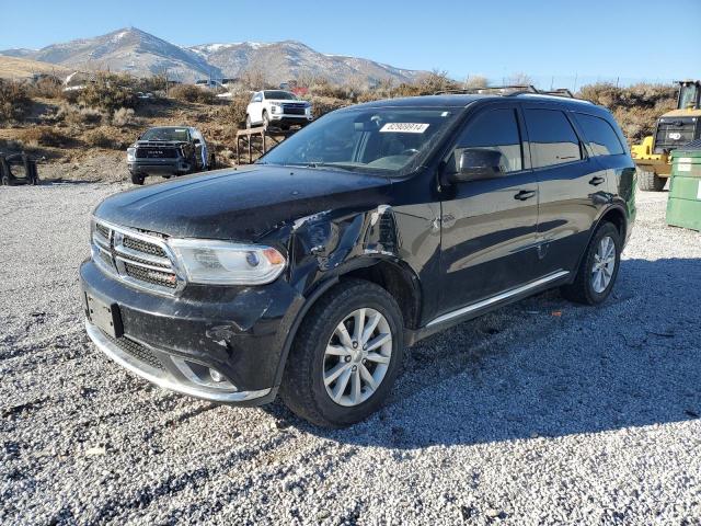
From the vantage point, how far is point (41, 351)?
3.92 meters

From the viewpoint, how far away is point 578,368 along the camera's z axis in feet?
12.7

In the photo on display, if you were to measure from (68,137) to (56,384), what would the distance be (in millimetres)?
24114

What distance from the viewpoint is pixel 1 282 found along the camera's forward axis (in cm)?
570

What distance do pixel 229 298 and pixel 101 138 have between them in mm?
24495

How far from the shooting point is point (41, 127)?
24594 millimetres

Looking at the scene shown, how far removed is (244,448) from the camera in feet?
9.29

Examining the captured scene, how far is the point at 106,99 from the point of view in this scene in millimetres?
30609

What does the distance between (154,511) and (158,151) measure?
49.8ft

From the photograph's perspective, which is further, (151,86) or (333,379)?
(151,86)

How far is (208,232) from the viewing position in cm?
256

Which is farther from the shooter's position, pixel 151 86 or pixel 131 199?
pixel 151 86

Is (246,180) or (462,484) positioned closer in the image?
(462,484)

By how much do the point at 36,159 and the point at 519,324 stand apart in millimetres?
21822

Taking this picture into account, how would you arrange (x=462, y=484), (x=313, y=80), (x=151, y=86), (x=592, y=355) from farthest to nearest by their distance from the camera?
1. (x=313, y=80)
2. (x=151, y=86)
3. (x=592, y=355)
4. (x=462, y=484)

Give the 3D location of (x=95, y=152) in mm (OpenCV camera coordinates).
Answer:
(-10679, -4616, 22547)

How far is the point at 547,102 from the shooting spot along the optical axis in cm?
452

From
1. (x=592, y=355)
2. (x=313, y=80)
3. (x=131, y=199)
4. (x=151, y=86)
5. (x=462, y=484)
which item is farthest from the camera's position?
(x=313, y=80)

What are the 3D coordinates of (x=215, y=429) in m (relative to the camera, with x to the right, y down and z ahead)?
(-0.76, 0.93, 3.01)

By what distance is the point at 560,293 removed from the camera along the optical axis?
5336 millimetres

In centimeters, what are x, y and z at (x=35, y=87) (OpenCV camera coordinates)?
(-2037, -1137, 3478)

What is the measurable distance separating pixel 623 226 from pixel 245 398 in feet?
14.6

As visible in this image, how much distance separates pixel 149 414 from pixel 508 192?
2.78m
